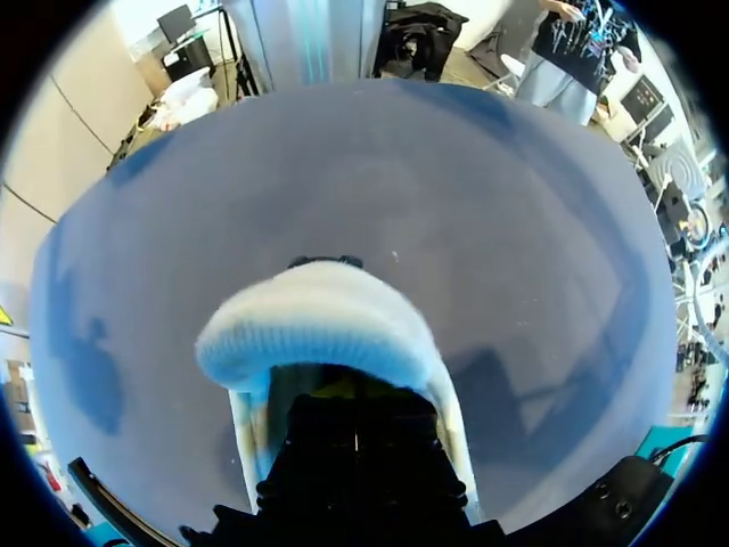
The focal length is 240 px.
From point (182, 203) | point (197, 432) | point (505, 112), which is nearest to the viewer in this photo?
point (197, 432)

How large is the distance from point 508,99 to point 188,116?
6.095 feet

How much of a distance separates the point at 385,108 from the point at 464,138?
0.085 metres

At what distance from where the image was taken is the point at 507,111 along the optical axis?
218mm

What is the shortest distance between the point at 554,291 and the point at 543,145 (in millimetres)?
200

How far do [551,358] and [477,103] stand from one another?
294mm

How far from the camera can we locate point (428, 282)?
159 mm

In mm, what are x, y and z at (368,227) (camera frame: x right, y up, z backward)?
(4, 36, -167)

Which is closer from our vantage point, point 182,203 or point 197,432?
point 197,432

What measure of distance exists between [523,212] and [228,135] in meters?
0.298

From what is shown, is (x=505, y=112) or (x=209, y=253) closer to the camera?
(x=209, y=253)

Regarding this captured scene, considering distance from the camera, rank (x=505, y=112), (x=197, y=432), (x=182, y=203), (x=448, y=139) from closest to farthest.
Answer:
(x=197, y=432) → (x=182, y=203) → (x=448, y=139) → (x=505, y=112)

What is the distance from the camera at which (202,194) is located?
17.0 cm

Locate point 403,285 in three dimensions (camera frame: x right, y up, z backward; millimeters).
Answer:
(27, -4, -158)

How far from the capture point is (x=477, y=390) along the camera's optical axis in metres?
0.142

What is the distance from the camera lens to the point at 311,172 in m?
0.176

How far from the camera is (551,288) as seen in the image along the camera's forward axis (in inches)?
6.39

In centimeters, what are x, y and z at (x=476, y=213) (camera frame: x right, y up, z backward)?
(9.2, 5.3, -17.4)

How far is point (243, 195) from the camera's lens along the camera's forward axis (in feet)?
0.557

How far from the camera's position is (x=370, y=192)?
0.570 ft

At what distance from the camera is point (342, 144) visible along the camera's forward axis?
0.606 feet

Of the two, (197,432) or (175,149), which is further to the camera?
(175,149)

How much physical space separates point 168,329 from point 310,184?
16.4cm
